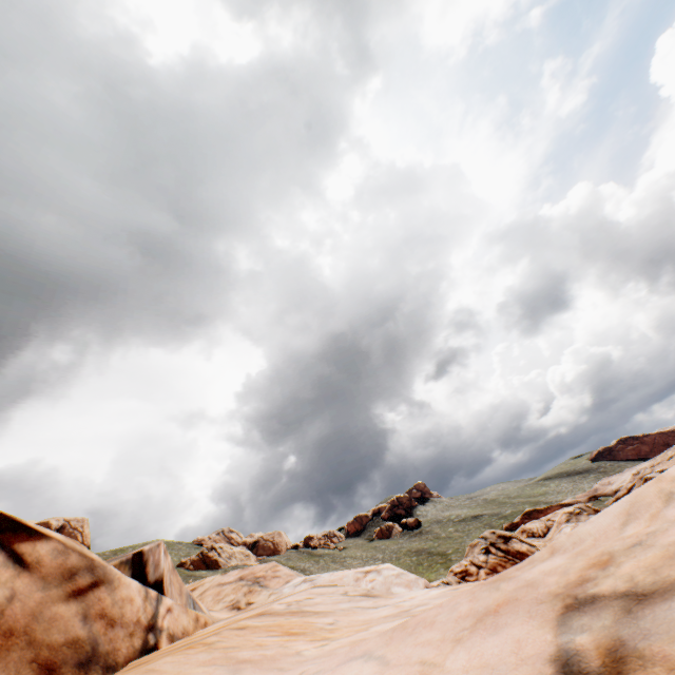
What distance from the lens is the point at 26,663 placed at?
181 inches

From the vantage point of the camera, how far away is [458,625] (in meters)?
2.81

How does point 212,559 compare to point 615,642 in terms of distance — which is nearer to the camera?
point 615,642

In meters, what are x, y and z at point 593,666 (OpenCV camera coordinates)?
(1.31, 1.69, 1.73)

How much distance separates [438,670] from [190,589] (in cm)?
2889

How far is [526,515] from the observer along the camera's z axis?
7156cm

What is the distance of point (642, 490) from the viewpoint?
3.41m

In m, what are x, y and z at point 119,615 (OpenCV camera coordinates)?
(-3.88, 4.95, 6.01)

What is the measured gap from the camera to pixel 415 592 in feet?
24.0

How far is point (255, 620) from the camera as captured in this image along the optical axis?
5902 mm

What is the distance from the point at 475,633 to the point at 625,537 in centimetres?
160

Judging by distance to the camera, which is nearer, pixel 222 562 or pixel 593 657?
pixel 593 657

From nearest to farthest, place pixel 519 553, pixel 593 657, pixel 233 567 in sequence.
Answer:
pixel 593 657
pixel 519 553
pixel 233 567

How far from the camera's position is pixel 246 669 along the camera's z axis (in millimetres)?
3877

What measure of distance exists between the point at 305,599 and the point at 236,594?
56.0 feet

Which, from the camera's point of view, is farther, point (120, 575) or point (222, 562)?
point (222, 562)

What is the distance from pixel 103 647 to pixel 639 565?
296 inches

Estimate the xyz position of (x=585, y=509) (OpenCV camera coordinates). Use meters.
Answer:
(40.27, 27.96, 54.72)

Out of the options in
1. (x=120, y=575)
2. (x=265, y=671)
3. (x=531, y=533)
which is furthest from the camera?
(x=531, y=533)

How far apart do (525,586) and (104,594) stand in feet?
22.9

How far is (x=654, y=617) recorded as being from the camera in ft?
6.23

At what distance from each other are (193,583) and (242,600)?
25.7ft

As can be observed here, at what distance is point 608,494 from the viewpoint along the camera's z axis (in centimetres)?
7194
